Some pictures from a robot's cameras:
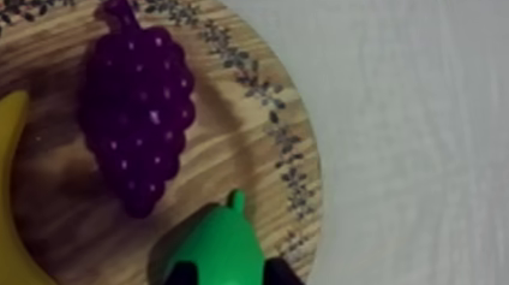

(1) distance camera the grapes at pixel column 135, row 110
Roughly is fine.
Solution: 10 in
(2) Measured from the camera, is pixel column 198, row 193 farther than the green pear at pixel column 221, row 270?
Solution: yes
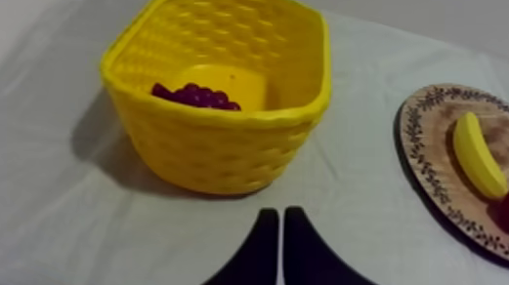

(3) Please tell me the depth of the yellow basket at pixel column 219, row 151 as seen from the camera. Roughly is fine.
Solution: 11 in
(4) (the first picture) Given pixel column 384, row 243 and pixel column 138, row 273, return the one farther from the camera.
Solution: pixel column 384, row 243
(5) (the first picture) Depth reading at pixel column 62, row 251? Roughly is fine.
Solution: 12 in
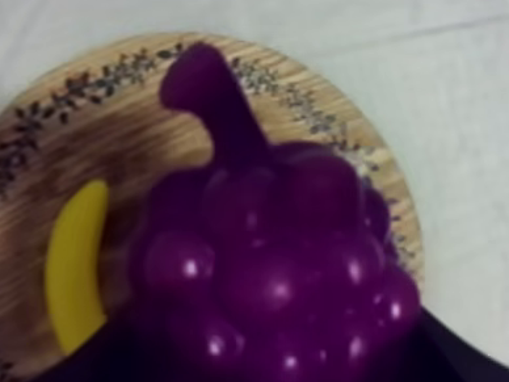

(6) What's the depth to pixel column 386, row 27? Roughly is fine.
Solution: 14 in
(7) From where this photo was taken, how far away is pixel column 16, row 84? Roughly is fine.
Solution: 13 in
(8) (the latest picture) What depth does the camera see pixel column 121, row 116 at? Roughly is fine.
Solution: 13 in
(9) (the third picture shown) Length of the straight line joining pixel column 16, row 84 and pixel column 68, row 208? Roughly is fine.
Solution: 4 in
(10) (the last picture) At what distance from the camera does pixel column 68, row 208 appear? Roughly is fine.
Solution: 12 in
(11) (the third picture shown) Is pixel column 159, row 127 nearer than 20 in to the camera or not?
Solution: yes
